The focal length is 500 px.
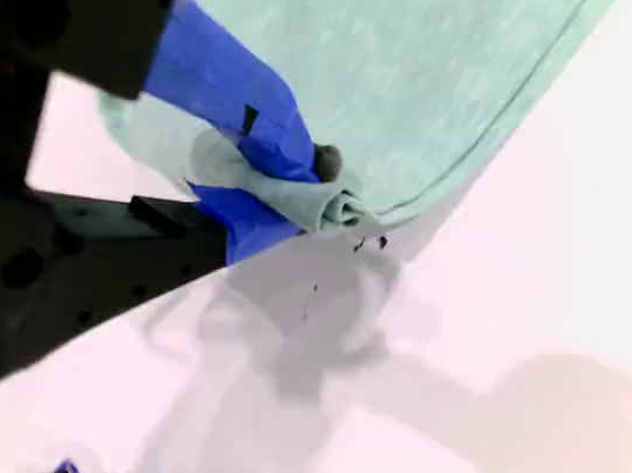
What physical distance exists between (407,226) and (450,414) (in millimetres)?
56

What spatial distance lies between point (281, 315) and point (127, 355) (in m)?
0.07

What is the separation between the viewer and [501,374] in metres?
0.12

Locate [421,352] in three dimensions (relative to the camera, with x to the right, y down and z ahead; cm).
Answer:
(2.9, 3.4, 13.5)

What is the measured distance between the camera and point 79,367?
0.688ft

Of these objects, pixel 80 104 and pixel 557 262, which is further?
pixel 80 104

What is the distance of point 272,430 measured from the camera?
159 mm

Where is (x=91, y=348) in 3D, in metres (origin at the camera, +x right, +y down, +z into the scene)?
(-0.085, 0.047, 0.207)

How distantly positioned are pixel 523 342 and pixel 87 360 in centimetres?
16.4

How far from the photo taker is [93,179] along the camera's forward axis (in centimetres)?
22.0

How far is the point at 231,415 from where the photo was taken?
169 millimetres

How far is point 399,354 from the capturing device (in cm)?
13.8

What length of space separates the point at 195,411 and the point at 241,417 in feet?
0.06

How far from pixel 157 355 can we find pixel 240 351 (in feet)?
0.12

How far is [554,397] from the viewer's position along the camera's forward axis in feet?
0.38

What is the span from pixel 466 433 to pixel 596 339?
0.04m

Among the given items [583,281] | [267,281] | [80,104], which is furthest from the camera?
[80,104]

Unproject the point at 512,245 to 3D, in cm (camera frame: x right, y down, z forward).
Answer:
(5.0, 0.2, 12.5)

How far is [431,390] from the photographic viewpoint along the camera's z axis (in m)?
0.13

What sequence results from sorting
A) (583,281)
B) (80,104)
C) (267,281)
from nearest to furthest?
1. (583,281)
2. (267,281)
3. (80,104)

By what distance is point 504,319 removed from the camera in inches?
4.88

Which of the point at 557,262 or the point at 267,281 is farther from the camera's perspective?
the point at 267,281

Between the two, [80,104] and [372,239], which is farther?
[80,104]
